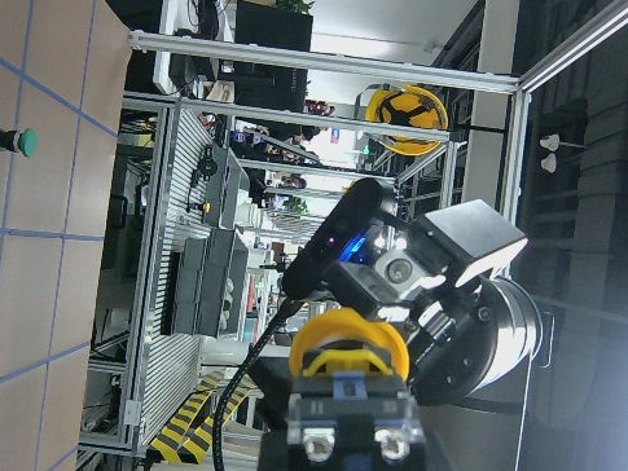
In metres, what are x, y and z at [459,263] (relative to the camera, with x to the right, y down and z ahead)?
(0.063, 0.012, 0.264)

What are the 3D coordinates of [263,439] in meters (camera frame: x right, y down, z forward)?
(-0.013, 0.052, 0.153)

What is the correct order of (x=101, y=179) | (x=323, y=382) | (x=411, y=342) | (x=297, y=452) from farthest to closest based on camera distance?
(x=101, y=179) → (x=411, y=342) → (x=323, y=382) → (x=297, y=452)

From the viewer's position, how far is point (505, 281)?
1.123 feet

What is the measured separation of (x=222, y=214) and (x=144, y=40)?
3.852 feet

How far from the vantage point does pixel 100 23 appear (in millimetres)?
1178

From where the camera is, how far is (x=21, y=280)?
96.0 cm

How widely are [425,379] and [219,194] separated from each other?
2.085 metres

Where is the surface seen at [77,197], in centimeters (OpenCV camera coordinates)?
(-44.9, -7.2, 114.5)

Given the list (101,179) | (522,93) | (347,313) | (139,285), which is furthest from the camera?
(139,285)

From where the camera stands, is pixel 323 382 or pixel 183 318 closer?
pixel 323 382

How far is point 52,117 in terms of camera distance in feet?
3.325

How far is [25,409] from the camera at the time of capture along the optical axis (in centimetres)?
101.1

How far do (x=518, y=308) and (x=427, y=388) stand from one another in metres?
0.074

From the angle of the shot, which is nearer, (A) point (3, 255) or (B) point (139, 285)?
(A) point (3, 255)

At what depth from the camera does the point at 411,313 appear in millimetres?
282

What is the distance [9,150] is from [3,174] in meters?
0.080

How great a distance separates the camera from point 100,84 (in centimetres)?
120.7

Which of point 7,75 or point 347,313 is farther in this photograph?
point 7,75

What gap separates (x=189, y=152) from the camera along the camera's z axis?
6.797 ft

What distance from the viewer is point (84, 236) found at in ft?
3.920

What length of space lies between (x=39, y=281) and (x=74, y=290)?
152mm

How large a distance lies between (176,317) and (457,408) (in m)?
1.719
